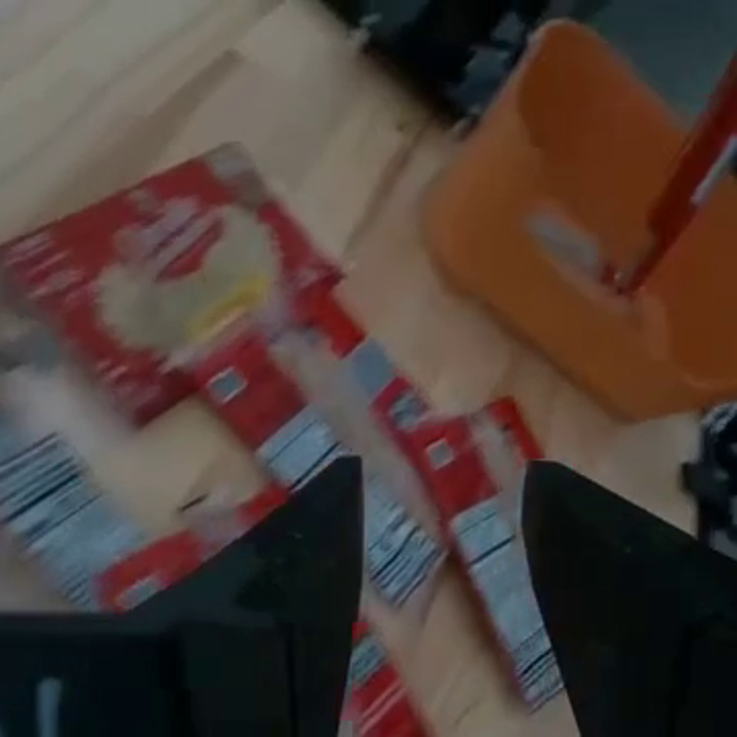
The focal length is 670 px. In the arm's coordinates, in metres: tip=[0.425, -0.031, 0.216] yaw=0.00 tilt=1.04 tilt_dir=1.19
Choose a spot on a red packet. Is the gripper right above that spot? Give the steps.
Red packet: at (187, 254)
Spot straight below the gripper: (131, 667)
Offset right in the image ≈ -0.016 m (as if seen from straight overhead; perspective puts the point's pixel right of the landing spot)
Offset up in the image ≈ 0.198 m
Image right, in the arm's axes = (cos(yaw), sin(yaw)) = (cos(0.00), sin(0.00)) = (1.000, 0.000)
Image up, in the arm's axes = (-sin(yaw), cos(yaw)) = (0.000, 1.000)
Move = offset right × image right + offset up × image up = -0.016 × (1.000, 0.000) + 0.198 × (0.000, 1.000) = (-0.016, 0.198) m
Goal = tip + move = (0.425, -0.031) + (-0.016, 0.198) = (0.409, 0.167) m
Distance to move = √((-0.016)² + 0.198²) = 0.199 m
Lined up (within 0.02 m)? 0.199 ≥ 0.02, so no
